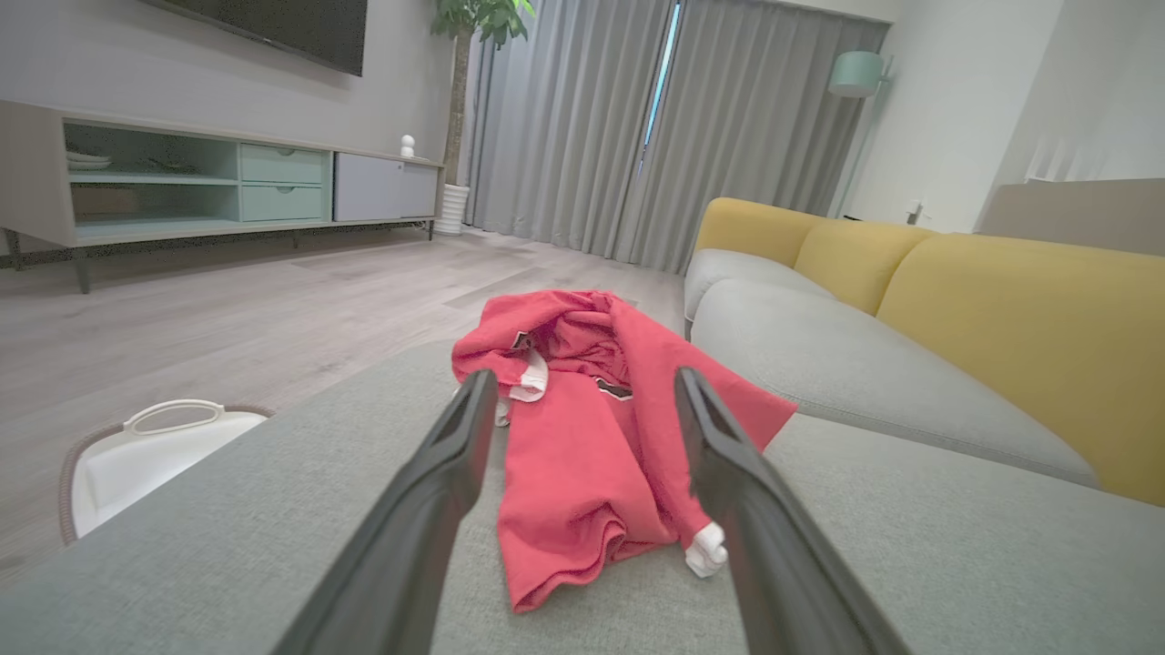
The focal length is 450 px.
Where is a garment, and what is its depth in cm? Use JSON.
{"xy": [592, 428], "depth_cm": 26.4}
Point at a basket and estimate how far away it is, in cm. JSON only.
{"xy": [156, 445], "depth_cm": 60.7}
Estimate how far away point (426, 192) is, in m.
2.689
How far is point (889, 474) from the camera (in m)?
0.381
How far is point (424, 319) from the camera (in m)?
1.568
